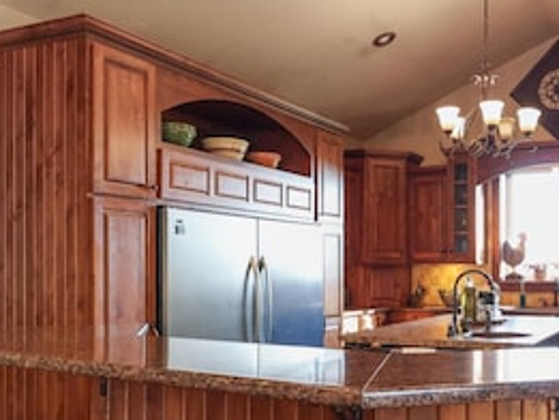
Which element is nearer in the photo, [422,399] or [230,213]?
[422,399]

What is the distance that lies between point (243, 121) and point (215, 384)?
140 inches

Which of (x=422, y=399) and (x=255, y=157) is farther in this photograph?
(x=255, y=157)

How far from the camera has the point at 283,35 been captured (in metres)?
4.62

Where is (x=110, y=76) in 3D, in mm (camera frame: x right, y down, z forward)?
(-762, -617, 3454)

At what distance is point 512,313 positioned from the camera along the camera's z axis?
5203 millimetres

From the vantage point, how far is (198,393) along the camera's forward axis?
1757 millimetres

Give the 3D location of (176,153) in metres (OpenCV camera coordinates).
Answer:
(-0.51, -0.28, 3.73)

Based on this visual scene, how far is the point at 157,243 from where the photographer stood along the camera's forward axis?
11.8 feet

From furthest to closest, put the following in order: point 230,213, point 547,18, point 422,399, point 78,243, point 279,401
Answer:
point 547,18, point 230,213, point 78,243, point 279,401, point 422,399

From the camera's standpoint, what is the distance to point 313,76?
529 centimetres

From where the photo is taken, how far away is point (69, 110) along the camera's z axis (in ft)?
11.2

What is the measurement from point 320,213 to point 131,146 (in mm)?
1725

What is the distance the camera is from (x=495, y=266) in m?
6.43

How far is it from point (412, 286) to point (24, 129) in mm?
4395

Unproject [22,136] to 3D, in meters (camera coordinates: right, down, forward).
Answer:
(-1.21, -0.34, 3.61)

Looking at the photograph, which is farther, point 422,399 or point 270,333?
point 270,333

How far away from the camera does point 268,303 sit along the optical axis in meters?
4.13

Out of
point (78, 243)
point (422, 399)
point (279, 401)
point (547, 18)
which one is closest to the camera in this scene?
point (422, 399)

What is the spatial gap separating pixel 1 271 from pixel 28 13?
130 cm

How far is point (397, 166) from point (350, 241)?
0.91 m

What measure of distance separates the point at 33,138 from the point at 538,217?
4757 millimetres

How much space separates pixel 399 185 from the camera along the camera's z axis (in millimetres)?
6659
